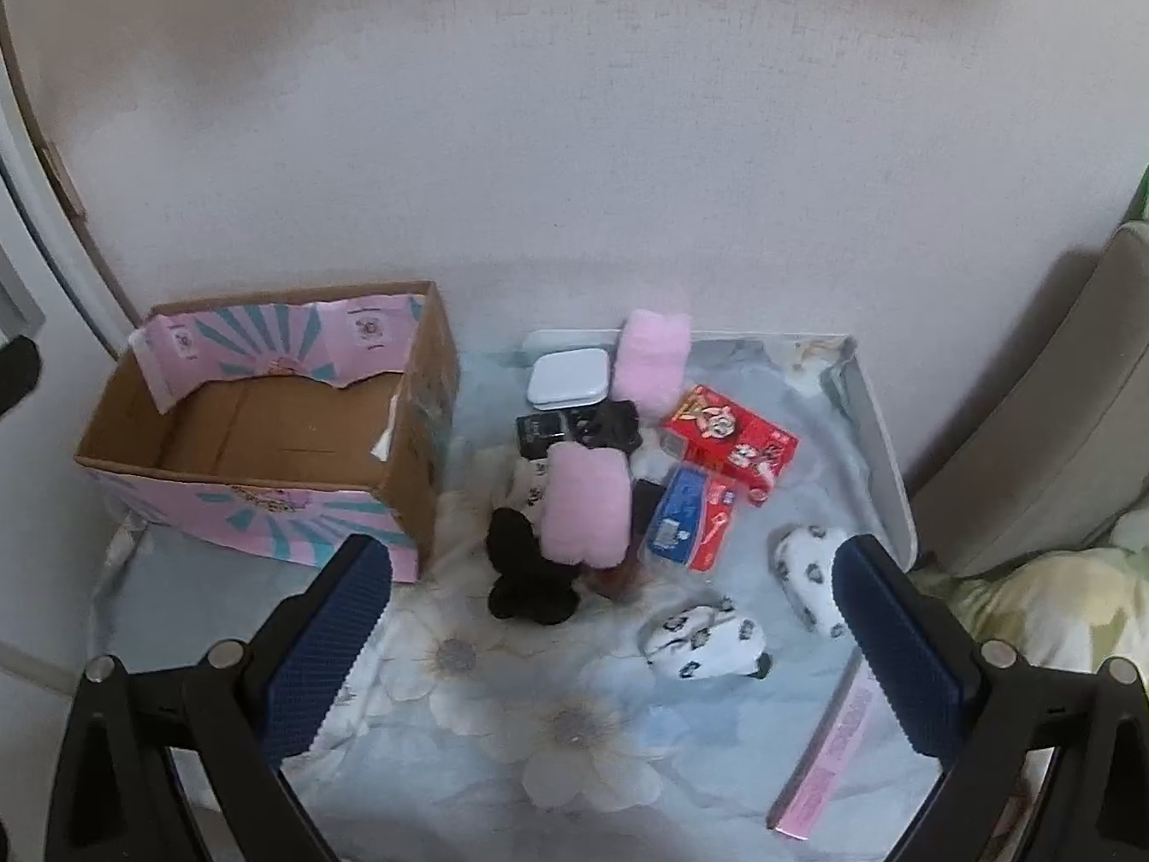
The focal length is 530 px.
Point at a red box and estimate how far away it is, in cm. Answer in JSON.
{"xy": [725, 437], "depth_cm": 35.2}
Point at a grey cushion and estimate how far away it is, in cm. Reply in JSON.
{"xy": [1024, 499], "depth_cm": 36.5}
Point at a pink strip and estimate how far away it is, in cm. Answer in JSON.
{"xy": [805, 800], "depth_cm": 21.9}
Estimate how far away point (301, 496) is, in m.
0.251
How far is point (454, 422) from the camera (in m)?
0.391
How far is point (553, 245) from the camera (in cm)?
33.1
